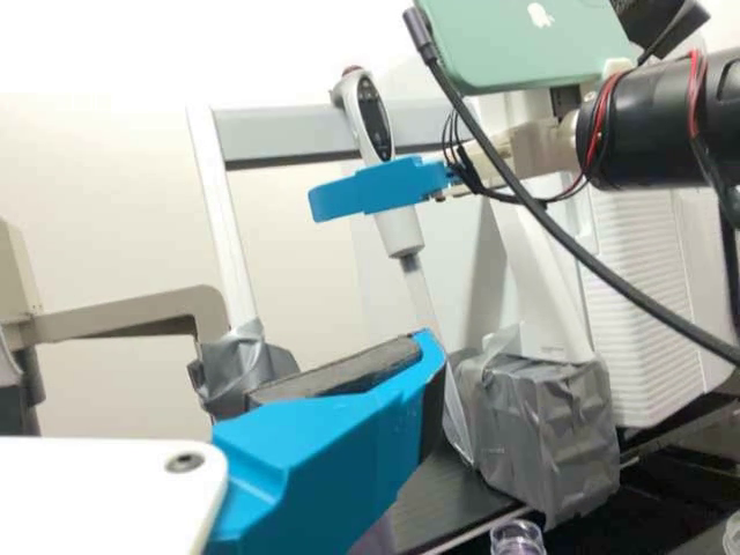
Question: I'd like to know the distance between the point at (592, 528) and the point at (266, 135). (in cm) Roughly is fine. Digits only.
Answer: 63

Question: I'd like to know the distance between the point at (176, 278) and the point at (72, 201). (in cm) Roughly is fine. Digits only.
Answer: 15

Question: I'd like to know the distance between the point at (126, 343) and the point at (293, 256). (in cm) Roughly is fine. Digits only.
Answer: 25

